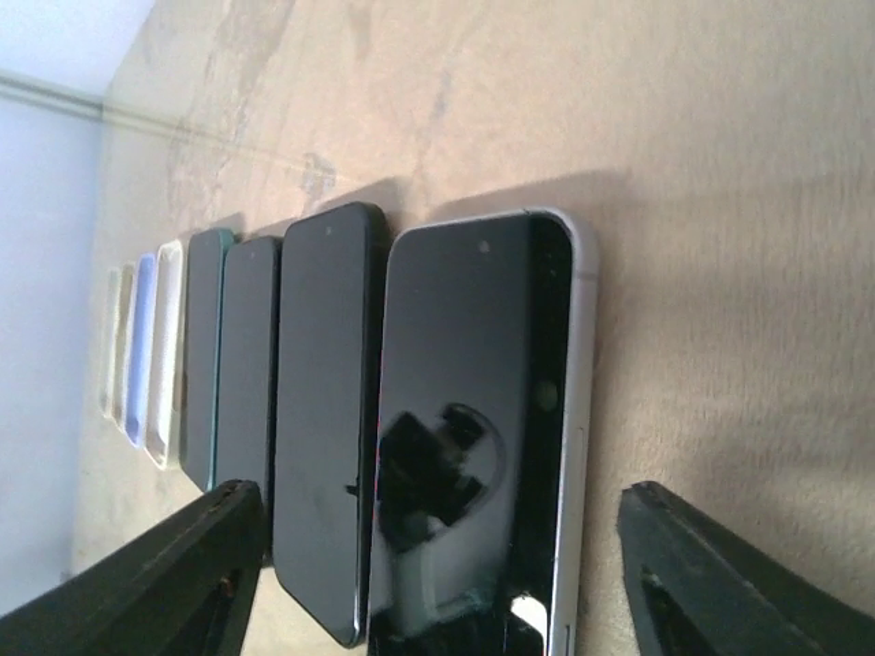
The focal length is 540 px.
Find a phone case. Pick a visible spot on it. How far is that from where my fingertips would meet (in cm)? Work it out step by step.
Where the fingertips would meet: pixel (441, 511), depth ≈ 9.6 cm
Phone case: pixel (144, 280), depth ≈ 44.9 cm
Forward = object depth - fingertip depth = 44.9 - 9.6 = 35.3 cm
Right of the fingertips ≈ -24.9 cm
Down from the fingertips ≈ -7.1 cm
Total distance = sqrt(forward^2 + right^2 + down^2) = sqrt(35.3^2 + (-24.9)^2 + (-7.1)^2) = 43.8 cm
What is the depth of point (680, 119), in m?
0.10
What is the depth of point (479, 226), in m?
0.13
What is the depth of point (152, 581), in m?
0.06
